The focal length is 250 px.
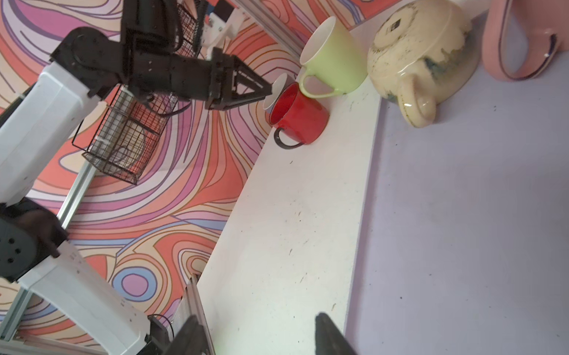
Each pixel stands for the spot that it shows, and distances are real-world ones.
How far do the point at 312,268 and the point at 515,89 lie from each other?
27.8 cm

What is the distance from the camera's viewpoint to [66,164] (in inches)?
21.32

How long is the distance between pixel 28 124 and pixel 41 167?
0.054 metres

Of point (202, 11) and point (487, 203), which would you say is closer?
point (487, 203)

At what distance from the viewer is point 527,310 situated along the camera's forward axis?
0.186 m

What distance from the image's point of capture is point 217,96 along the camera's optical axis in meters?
0.358

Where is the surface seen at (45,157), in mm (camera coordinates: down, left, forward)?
(-25, 314, 287)

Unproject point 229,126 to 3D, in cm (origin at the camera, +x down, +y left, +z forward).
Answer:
(-14.2, 16.9, 73.1)

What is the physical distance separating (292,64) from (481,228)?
2.307 ft

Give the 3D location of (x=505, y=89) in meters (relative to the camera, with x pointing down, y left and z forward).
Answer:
(-0.078, -0.207, 0.269)

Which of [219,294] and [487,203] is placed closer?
[487,203]

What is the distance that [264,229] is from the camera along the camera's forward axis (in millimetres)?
508

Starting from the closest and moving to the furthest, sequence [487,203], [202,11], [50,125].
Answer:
1. [487,203]
2. [50,125]
3. [202,11]

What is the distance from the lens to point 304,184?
18.45 inches

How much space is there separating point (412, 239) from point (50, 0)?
82.2 centimetres

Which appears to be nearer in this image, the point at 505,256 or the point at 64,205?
the point at 505,256

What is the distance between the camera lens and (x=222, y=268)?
579 mm

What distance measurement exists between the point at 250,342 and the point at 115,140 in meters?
0.518

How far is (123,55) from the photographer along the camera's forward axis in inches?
11.93

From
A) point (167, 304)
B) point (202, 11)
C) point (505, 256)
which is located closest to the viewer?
point (505, 256)

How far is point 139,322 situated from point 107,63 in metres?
0.374

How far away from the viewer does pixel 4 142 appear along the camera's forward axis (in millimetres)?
255

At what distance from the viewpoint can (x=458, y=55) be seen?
27.8 cm
